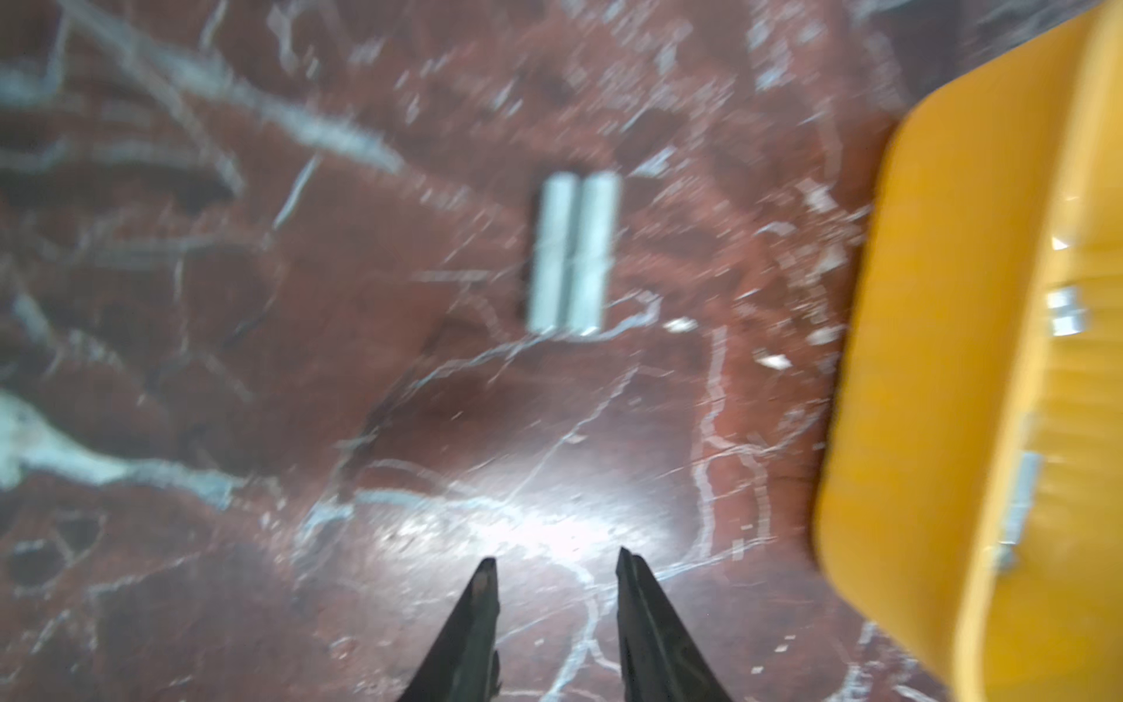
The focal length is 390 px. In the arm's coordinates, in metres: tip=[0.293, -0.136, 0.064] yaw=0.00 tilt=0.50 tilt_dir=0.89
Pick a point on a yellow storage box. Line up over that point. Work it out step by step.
Yellow storage box: pixel (980, 413)
Where the gripper would land: (516, 486)
Gap right in the image ≈ 0.133 m
Gap up in the image ≈ 0.029 m
Image right, in the arm's axes = (cos(yaw), sin(yaw)) = (cos(0.00), sin(0.00)) = (1.000, 0.000)
Image up, in the arm's axes = (-sin(yaw), cos(yaw)) = (0.000, 1.000)
Move = gap right * image right + gap up * image up = 0.133 * (1.000, 0.000) + 0.029 * (0.000, 1.000) = (0.133, 0.029) m
New position = tip + move = (0.293, -0.136) + (0.133, 0.029) = (0.426, -0.107) m
Distance to move = sqrt(0.133^2 + 0.029^2) = 0.136 m
Lined up before moving (within 0.02 m)? 0.136 >= 0.02, so no
